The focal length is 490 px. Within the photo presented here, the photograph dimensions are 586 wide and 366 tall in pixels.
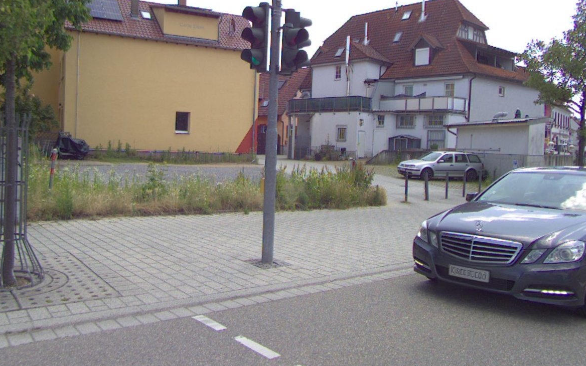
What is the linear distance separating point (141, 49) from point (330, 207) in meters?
18.6

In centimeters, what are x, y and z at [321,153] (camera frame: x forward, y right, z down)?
(3953, 210, -225)

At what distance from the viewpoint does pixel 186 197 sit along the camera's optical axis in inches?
443

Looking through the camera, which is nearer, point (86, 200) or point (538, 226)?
point (538, 226)

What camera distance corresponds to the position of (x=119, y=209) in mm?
10021

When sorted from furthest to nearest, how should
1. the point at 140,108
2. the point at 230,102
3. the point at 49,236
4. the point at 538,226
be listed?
the point at 230,102
the point at 140,108
the point at 49,236
the point at 538,226

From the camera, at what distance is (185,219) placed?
968cm

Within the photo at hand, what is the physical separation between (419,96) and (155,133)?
21468 mm

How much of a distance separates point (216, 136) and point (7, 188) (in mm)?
24776

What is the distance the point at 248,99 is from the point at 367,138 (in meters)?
13.9

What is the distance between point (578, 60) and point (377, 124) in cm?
2620

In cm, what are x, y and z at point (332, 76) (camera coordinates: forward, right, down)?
(4425, 343, -904)

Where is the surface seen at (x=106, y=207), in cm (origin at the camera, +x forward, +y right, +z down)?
(989, -389, 50)

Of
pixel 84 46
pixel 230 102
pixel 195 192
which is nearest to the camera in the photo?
pixel 195 192

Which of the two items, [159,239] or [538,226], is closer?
[538,226]

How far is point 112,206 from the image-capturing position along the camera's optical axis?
10.0 m

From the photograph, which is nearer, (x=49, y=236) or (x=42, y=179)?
(x=49, y=236)

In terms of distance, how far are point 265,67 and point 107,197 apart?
5.19 meters

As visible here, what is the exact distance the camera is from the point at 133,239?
7.48 m

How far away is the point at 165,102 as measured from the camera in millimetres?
27798

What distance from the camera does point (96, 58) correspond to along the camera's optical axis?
1005 inches

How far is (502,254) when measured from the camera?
581cm

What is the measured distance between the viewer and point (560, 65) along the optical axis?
15.2 m
